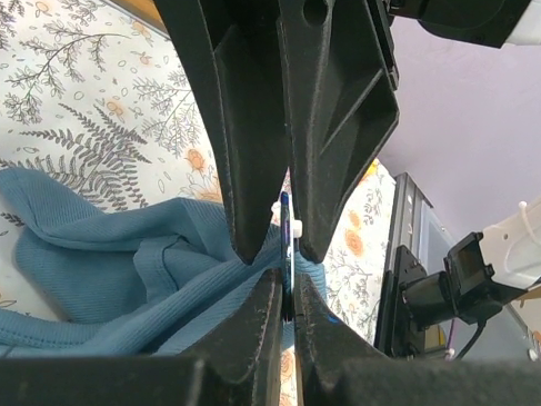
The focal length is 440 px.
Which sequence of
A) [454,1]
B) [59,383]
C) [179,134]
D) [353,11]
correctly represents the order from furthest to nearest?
[179,134] > [454,1] > [353,11] > [59,383]

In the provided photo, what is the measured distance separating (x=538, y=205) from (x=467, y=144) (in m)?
0.329

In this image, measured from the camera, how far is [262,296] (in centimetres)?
11.4

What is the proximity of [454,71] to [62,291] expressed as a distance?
620 millimetres

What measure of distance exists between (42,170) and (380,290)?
0.405m

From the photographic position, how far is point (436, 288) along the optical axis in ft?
1.729

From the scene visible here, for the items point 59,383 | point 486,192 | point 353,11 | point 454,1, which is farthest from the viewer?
point 486,192

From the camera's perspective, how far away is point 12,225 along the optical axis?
26.7 centimetres

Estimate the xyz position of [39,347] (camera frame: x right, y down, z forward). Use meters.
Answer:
(-0.120, 0.075, 0.226)

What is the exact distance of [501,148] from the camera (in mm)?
709

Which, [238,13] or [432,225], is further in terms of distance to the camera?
[432,225]

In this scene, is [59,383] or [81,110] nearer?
[59,383]

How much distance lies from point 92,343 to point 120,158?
0.161 m

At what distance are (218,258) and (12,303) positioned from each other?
117 millimetres

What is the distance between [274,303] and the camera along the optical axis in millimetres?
114

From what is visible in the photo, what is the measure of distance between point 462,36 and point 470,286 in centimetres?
32.2

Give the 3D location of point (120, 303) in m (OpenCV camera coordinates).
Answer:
(-0.091, 0.061, 0.266)

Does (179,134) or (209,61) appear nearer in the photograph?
(209,61)

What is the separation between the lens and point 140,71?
16.19 inches

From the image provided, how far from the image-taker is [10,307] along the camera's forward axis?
9.65 inches

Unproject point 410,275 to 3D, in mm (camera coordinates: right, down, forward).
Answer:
(199, 102, 605)

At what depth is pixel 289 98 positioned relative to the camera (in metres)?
0.141

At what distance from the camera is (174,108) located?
16.60 inches
